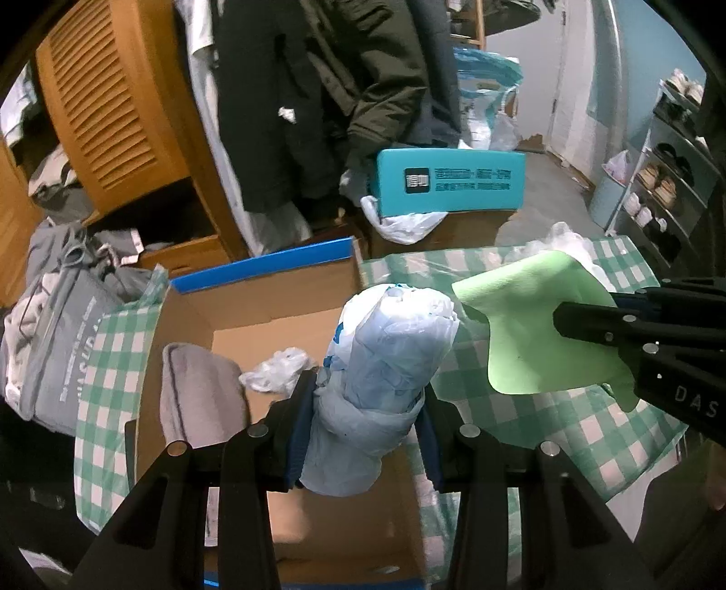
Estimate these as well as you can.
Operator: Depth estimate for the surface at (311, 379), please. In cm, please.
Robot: Its depth is about 11.0 cm.
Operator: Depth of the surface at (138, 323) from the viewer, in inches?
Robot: Close to 14.5 in.
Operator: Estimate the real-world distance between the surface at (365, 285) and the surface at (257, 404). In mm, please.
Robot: Close to 190 mm.
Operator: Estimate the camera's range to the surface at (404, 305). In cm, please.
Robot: Somewhere near 8.7 cm.
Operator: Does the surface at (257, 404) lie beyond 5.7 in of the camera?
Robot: Yes
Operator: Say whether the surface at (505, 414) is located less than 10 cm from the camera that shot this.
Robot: No
